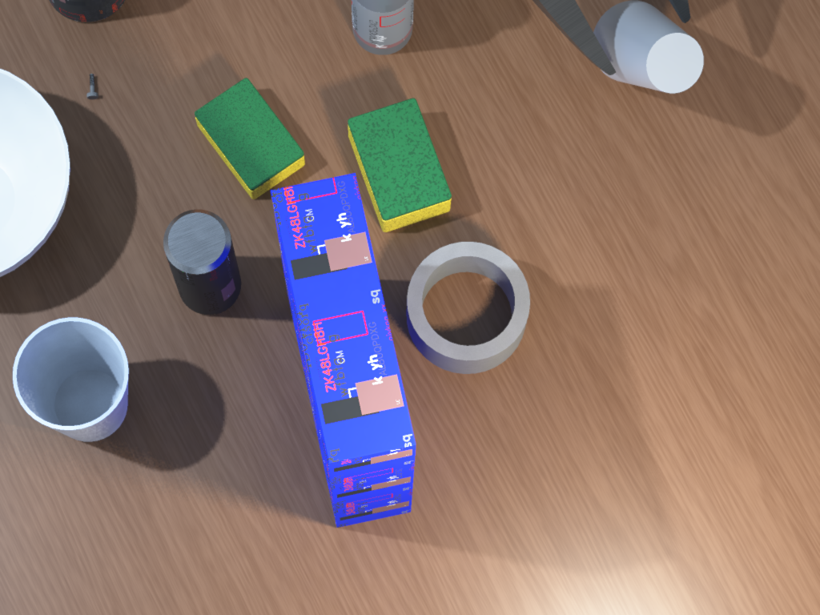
Q: Quick one: depth of the cup at [73, 378]? (Unit: m)
A: 1.80
Q: Please determine how far apart the sponge at [399, 165] and the surface at [676, 84] are. (Unit: m)
A: 0.24
Q: I want to know how far the surface at [728, 585] is from the surface at [106, 415]. (Unit: m)
A: 0.52
Q: how far the cup at [73, 378] from the bolt at [92, 92]
(Unit: m)
A: 0.25
